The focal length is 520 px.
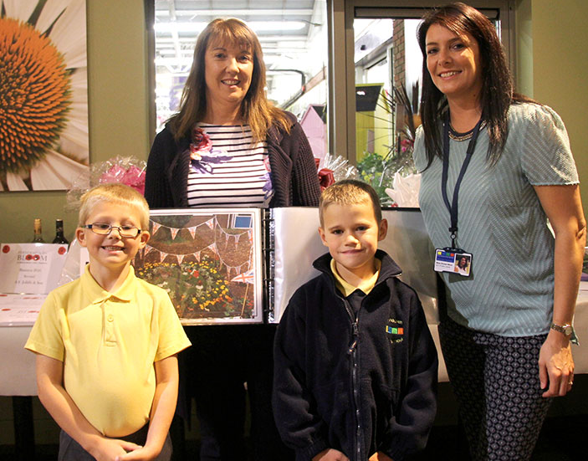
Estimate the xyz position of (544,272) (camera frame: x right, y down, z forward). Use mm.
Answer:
(626, 104, 1300)

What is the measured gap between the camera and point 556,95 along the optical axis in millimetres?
2965

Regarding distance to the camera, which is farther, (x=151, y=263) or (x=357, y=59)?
(x=357, y=59)

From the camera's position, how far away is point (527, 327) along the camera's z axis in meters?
1.29

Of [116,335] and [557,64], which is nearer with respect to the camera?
[116,335]

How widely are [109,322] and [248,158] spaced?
692 millimetres

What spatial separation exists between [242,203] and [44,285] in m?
1.23

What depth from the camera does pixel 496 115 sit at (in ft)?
4.28

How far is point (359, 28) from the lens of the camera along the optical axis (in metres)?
3.12

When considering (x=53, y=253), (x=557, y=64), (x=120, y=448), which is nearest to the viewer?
(x=120, y=448)

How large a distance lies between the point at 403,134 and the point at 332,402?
7.15 feet

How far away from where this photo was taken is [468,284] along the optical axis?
1.37 m

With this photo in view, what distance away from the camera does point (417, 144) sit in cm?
153

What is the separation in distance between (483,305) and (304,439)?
57 cm

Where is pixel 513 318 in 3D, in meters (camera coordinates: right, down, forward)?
(0.55, 0.22, 1.30)

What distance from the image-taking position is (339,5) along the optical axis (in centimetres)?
301

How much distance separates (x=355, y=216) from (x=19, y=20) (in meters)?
2.36

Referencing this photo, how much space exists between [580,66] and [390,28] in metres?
1.11

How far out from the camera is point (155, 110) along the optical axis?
302cm

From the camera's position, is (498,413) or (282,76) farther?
(282,76)

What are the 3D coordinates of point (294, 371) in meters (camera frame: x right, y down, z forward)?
(0.00, 0.37, 1.36)

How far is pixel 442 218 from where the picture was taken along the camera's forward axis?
4.67 ft

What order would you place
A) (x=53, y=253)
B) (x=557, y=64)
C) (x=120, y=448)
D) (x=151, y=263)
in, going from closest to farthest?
(x=120, y=448) → (x=151, y=263) → (x=53, y=253) → (x=557, y=64)
